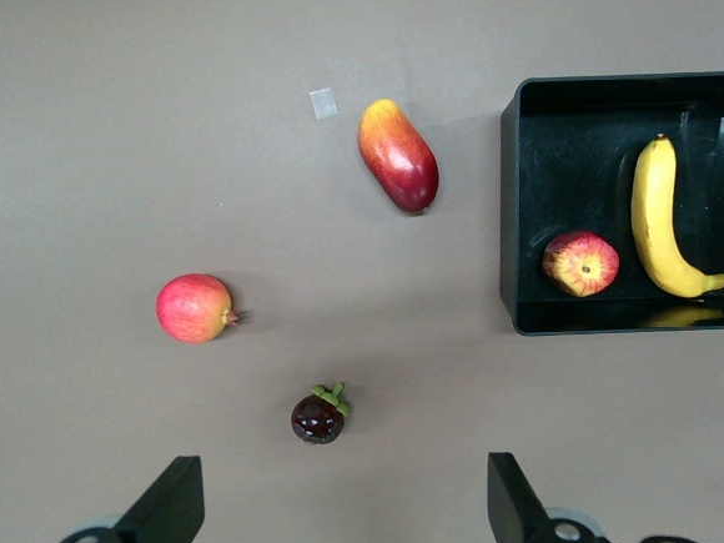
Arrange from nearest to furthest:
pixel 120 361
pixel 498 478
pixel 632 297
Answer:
pixel 498 478 → pixel 632 297 → pixel 120 361

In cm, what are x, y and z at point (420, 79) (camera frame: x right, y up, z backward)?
(6.4, 21.0, -53.1)

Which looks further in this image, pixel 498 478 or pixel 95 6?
pixel 95 6

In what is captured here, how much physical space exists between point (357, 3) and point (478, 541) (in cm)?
67.3

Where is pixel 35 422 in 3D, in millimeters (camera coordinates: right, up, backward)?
(-415, -192, -620)

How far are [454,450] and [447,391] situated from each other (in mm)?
81

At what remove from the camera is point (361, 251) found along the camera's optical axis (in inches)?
22.19

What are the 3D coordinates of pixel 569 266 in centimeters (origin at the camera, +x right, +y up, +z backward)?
(21.7, 0.5, -49.6)

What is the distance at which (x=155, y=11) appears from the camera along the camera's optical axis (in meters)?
0.528

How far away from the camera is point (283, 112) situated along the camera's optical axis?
541 millimetres

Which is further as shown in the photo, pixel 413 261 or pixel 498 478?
pixel 413 261

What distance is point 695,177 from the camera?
0.537 meters

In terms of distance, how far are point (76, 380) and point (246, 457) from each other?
23.2 cm

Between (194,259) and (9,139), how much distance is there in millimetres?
242

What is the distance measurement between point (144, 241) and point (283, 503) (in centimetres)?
37.6

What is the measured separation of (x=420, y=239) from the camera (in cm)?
56.0

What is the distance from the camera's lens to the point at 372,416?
1.967 feet

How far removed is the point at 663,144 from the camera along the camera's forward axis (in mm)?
502

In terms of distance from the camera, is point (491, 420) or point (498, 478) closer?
point (498, 478)

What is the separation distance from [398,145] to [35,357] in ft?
1.677

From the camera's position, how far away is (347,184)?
0.552m

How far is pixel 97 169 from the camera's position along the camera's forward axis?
1.837 ft

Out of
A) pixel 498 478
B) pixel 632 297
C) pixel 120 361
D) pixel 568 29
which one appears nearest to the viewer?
pixel 498 478
